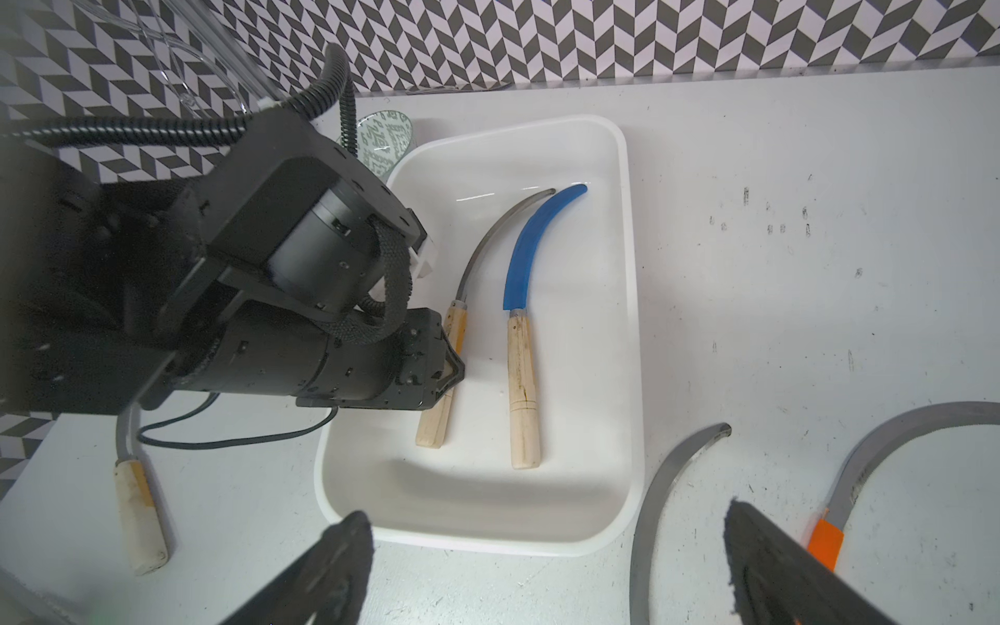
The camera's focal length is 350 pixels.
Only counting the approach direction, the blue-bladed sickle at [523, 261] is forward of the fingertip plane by 29 cm.
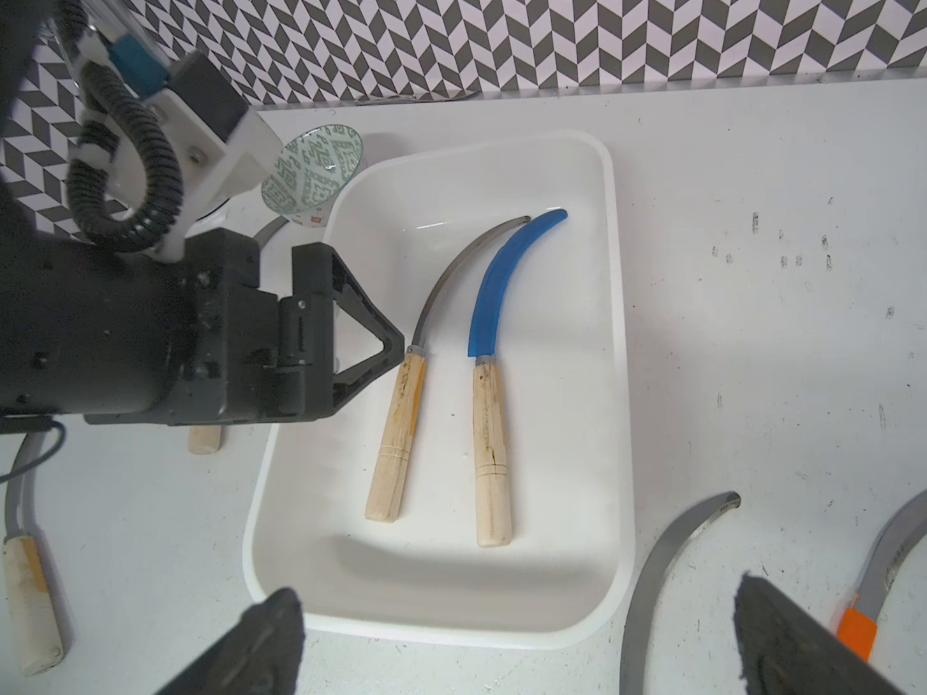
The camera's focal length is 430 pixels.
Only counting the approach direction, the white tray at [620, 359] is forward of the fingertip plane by 18 cm.
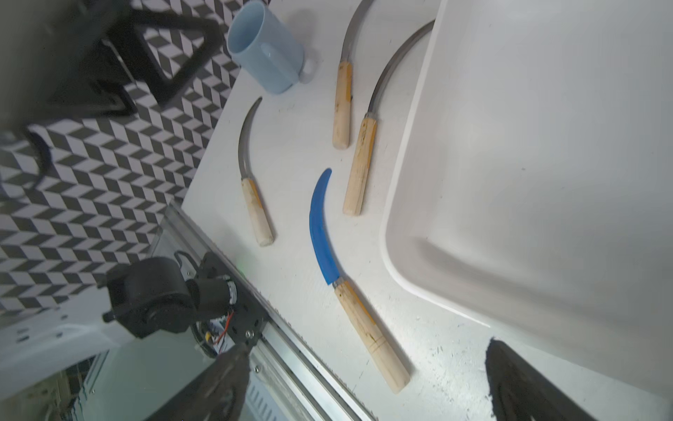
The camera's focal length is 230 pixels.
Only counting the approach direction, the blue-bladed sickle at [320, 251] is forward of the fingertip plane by 22 cm.
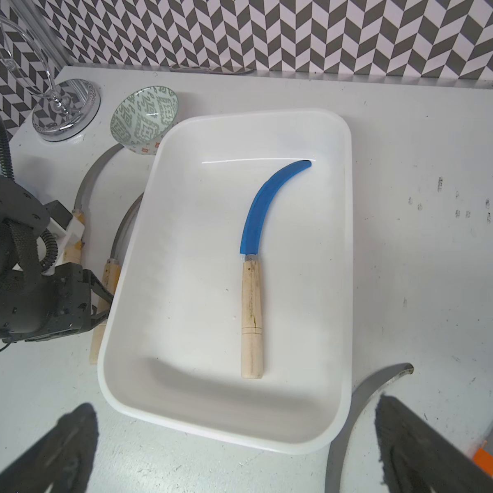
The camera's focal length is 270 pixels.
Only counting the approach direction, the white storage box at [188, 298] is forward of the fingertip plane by 23 cm.
